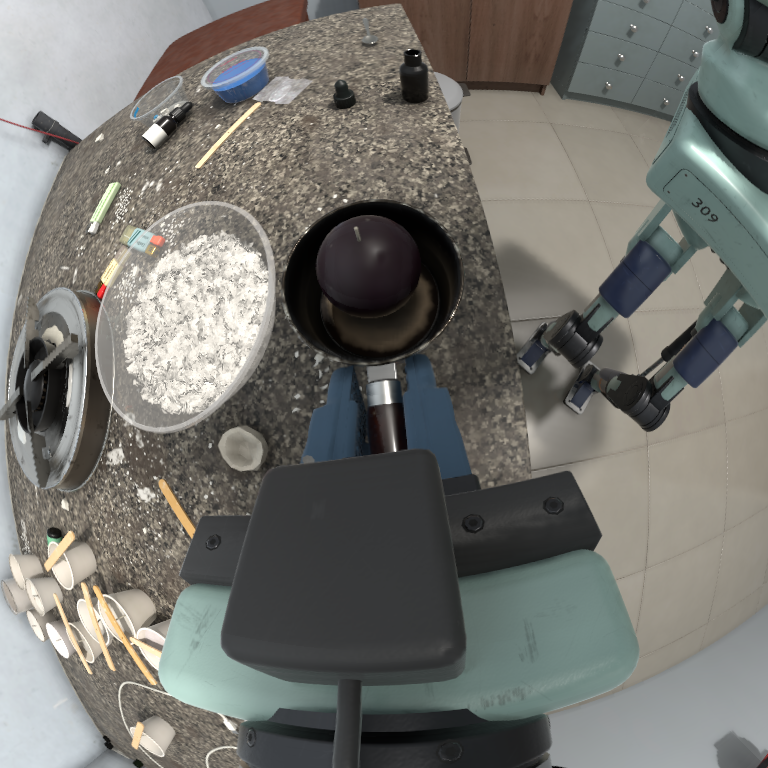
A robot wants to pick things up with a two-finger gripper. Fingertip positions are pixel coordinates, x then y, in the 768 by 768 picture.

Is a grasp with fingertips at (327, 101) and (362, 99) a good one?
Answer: Yes

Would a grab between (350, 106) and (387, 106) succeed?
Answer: No

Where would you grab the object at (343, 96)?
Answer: [[328, 104], [362, 95]]

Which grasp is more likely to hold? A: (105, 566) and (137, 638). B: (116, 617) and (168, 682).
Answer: A

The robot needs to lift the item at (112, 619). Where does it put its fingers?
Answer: [[109, 569], [133, 637]]

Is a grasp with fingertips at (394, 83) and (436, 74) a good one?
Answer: Yes

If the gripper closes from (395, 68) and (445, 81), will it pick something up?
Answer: Yes

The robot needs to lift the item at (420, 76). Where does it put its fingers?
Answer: [[389, 79], [439, 77]]

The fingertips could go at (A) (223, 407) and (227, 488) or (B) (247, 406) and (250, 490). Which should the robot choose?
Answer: B

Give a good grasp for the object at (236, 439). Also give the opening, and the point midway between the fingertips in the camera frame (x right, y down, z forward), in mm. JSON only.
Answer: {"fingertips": [[243, 412], [253, 484]], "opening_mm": 55, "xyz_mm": [-101, 48, 237]}

